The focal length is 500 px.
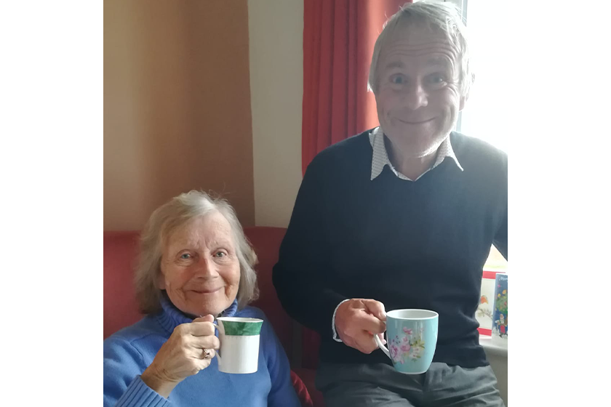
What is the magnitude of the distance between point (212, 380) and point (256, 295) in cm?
19

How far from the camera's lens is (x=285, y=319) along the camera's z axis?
1.06 meters

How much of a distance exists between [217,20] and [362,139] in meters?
0.40

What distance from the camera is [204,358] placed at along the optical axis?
0.86 m

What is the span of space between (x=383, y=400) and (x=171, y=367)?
0.40 meters

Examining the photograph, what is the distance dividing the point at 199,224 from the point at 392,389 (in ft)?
1.60

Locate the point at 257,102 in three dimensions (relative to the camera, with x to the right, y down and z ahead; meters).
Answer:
(-0.10, -0.22, 1.06)

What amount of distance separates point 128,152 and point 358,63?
0.50 metres

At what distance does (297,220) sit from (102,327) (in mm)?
426

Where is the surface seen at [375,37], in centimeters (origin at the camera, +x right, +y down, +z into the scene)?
(14, -33, 99)

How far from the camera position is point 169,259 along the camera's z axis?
0.94 m

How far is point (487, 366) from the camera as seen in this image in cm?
95

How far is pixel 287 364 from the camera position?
3.40 ft

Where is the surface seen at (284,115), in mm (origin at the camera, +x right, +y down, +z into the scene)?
(-45, -187, 1055)

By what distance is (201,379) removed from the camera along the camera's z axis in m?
0.92

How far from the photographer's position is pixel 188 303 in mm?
927

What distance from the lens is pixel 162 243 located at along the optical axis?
0.95m

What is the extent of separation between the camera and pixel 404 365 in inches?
35.0
